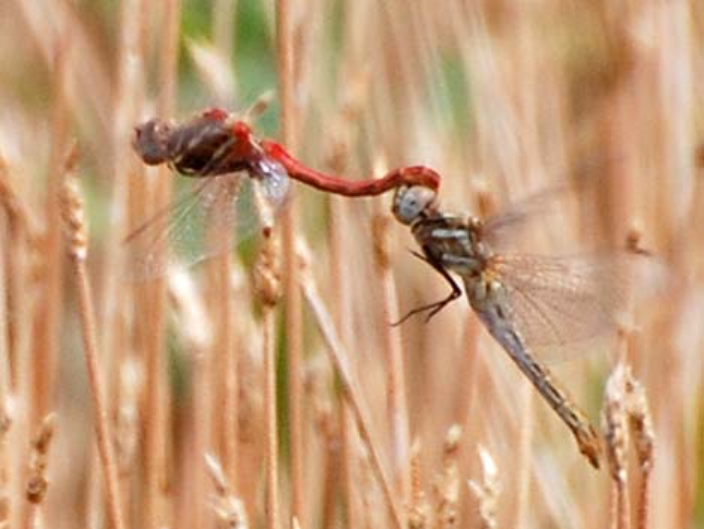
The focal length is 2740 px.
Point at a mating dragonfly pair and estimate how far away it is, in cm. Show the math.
Position in the image: (442, 240)
Opposite edges: (137, 137), (613, 325)
Size in the image = √((613 - 137)² + (325 - 137)²) = 512 px
Real size ≈ 6.6 cm
Distance from the camera = focal length · real size / size in the image = 2740 · 6.6 / 512 = 35.3 cm
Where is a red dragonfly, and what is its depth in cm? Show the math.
Position in the image: (228, 189)
Opposite edges: (126, 240), (435, 171)
Size in the image = √((435 - 126)² + (240 - 171)²) = 317 px
Real size ≈ 3.9 cm
Distance from the camera = focal length · real size / size in the image = 2740 · 3.9 / 317 = 33.7 cm
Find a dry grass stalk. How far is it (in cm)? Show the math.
Position in the image: (393, 351)
Opposite edges: (378, 168), (405, 501)
Size in the image = √((405 - 378)² + (501 - 168)²) = 334 px
Real size ≈ 4.5 cm
Distance from the camera = focal length · real size / size in the image = 2740 · 4.5 / 334 = 36.9 cm
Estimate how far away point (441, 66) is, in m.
0.461
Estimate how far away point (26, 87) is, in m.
0.491
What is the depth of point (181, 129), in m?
0.331
